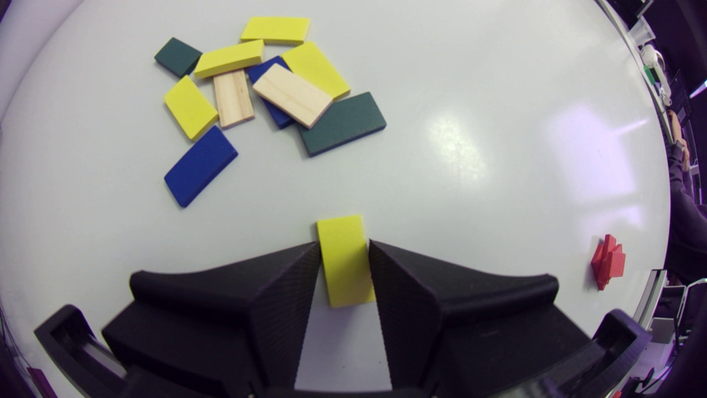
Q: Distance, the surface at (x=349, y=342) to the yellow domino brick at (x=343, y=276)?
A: Around 36 millimetres.
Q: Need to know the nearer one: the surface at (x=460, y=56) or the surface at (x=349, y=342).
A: The surface at (x=349, y=342).
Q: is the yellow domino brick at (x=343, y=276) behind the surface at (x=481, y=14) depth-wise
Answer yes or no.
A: No.
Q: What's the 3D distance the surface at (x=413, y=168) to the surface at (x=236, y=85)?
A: Around 106 millimetres.
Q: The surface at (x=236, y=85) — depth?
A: Around 124 millimetres.
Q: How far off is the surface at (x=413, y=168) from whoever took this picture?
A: Around 126 millimetres.
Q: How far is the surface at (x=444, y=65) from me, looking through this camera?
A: Around 140 millimetres.
